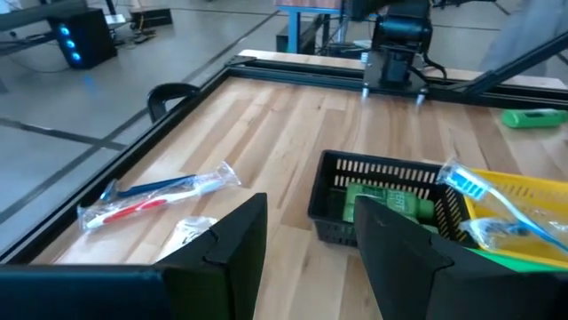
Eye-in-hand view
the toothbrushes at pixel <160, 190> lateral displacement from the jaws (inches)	left 6.6
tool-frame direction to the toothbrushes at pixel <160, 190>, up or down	down
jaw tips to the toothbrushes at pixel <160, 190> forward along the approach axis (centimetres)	22.6
